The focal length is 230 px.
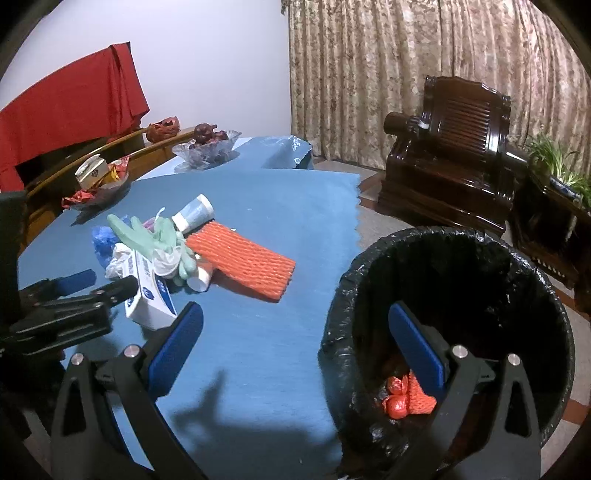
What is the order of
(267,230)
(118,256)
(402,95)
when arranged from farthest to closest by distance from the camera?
(402,95) > (267,230) > (118,256)

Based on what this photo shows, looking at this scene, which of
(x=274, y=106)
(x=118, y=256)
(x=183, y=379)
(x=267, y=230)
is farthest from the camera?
(x=274, y=106)

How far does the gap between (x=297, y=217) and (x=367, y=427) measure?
0.33 meters

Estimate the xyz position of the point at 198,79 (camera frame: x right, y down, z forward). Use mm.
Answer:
(-846, -1409, 1450)

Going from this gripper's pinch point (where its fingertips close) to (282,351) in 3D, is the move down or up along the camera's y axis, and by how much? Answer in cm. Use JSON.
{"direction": "down", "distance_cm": 6.8}

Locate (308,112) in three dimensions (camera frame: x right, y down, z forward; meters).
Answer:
(0.130, -1.454, 2.232)

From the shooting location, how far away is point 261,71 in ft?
6.04

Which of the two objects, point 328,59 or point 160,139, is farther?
point 328,59

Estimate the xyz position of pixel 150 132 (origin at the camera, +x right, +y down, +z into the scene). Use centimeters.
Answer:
(-99.5, -75.0, 117.6)

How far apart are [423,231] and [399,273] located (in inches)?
2.68

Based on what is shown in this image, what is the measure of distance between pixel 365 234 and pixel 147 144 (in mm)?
1680

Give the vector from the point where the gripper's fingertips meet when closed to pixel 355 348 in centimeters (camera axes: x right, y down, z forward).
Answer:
(4.8, 5.2, 4.0)

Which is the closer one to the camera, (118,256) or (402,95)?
(118,256)

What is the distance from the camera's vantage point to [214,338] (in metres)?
0.21

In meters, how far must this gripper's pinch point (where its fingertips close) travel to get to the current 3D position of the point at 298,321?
0.11

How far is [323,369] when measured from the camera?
0.17 m

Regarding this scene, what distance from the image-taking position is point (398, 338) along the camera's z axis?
0.09 metres

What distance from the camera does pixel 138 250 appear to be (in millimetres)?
254

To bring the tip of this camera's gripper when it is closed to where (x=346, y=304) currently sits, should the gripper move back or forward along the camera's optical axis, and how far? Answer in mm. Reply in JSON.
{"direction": "forward", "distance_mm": 73}

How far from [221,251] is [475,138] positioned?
68.62 inches

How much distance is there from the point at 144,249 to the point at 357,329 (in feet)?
0.91

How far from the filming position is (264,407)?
0.502 feet

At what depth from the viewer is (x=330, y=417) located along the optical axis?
142mm

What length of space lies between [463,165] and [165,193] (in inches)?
67.53

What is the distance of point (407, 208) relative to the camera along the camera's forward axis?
3.924 feet

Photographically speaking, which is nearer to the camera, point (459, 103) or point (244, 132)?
point (459, 103)

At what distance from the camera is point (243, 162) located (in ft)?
2.36
